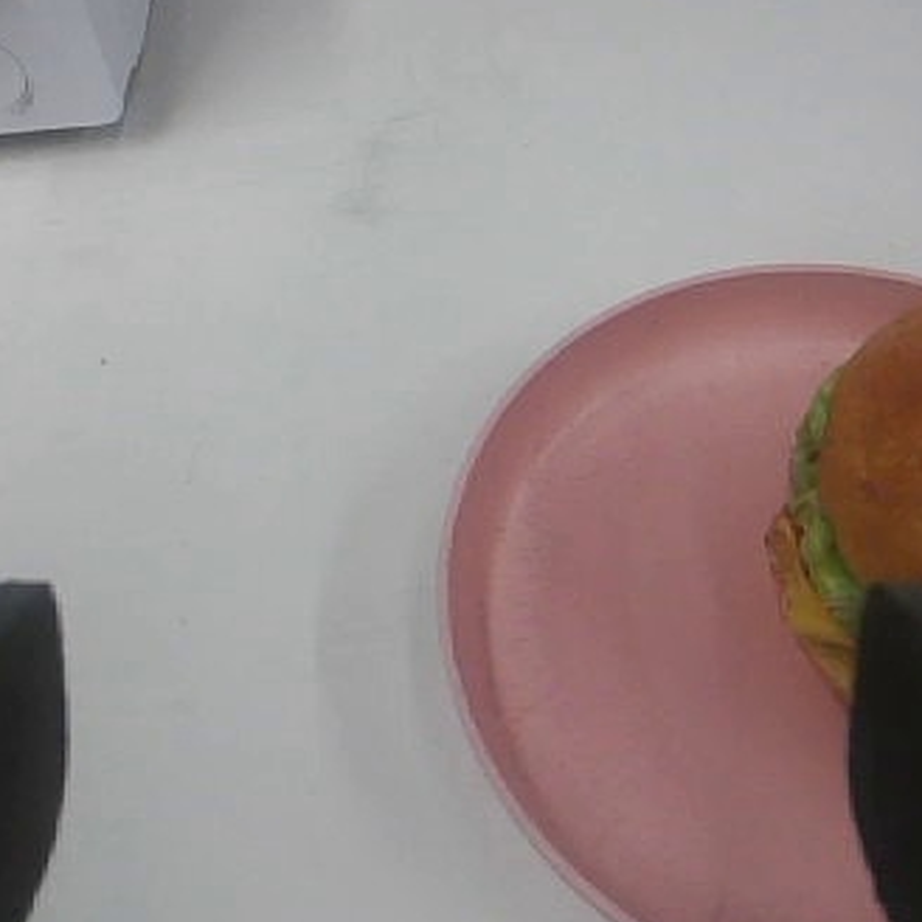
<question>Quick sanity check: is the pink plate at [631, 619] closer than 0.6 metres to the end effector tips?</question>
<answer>Yes.</answer>
